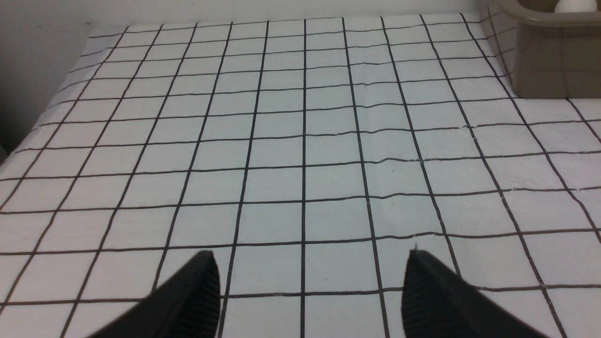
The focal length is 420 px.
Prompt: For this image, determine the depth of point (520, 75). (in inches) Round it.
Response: 15in

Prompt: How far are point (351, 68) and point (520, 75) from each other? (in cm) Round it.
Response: 16cm

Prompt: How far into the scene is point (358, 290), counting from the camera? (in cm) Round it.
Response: 26cm

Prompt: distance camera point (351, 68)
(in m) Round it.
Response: 0.46m

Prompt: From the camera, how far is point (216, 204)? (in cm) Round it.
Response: 32cm

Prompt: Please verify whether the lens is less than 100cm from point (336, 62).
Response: yes

